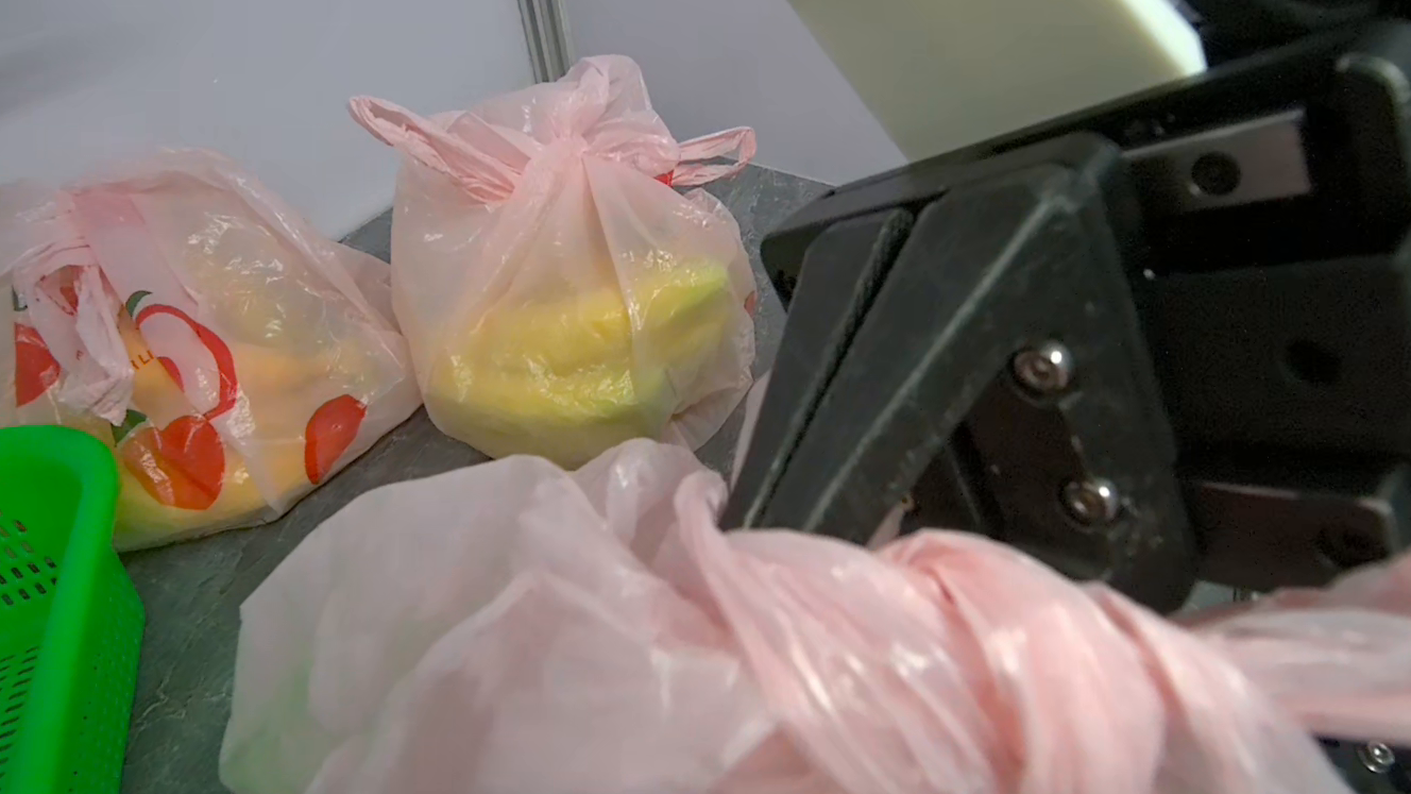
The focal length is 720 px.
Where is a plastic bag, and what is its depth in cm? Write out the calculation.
Position in the image: (578, 293)
Edge pixels: (395, 294), (739, 235)
Apparent size = sqrt((739 - 395)**2 + (294 - 235)**2) = 349 px
Real size ~ 20.2 cm
Distance from the camera = focal length * real size / apparent size = 720 * 20.2 / 349 = 41.7 cm
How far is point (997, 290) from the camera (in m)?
0.08
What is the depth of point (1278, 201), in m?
0.08
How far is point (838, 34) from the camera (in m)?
0.11
